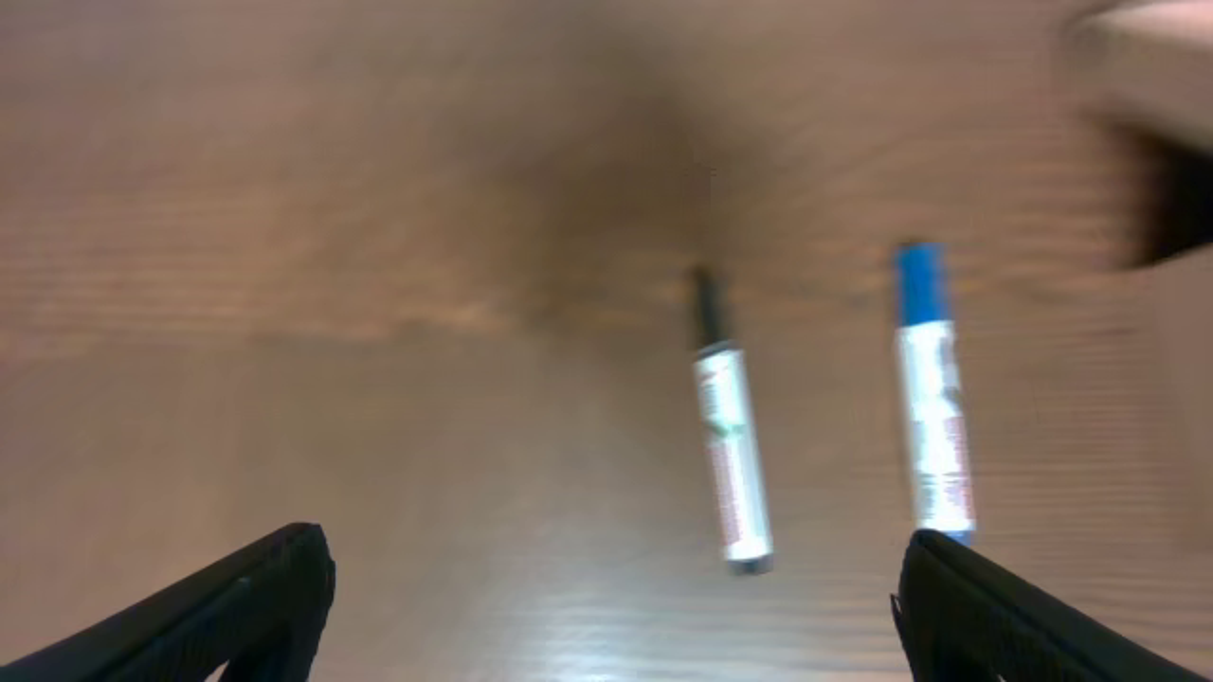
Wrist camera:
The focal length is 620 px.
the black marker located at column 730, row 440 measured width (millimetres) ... 24
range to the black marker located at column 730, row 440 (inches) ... 11.1
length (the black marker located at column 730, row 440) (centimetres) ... 14.8
